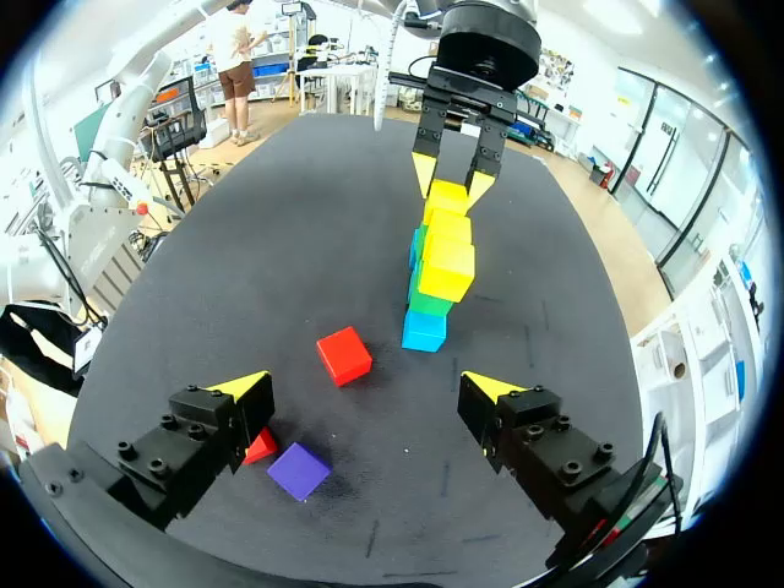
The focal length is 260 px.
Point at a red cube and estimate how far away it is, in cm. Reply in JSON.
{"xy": [347, 360], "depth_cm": 17.4}
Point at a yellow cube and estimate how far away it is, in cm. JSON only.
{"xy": [447, 263], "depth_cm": 15.6}
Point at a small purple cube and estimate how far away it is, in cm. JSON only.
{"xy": [298, 471], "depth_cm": 12.4}
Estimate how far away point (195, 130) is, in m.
1.214
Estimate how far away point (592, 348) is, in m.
0.217
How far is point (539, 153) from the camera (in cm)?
279.6
